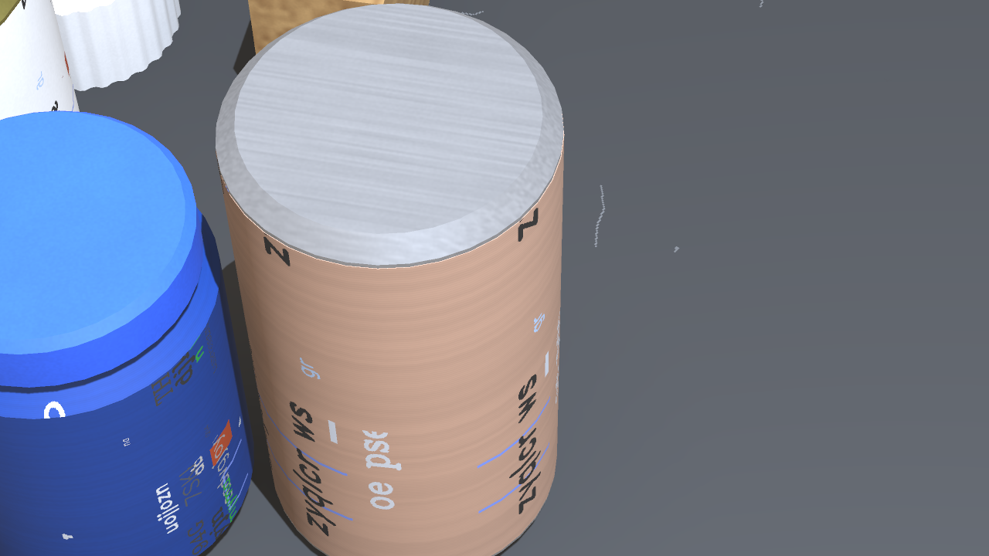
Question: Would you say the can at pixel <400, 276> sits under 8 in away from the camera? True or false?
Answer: False

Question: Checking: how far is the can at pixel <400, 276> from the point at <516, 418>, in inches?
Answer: The vector from the can at pixel <400, 276> to the point at <516, 418> has a length of 2.6 in.

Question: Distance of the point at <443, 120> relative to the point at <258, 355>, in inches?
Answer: The direct distance between the point at <258, 355> and the point at <443, 120> works out to 2.7 in.

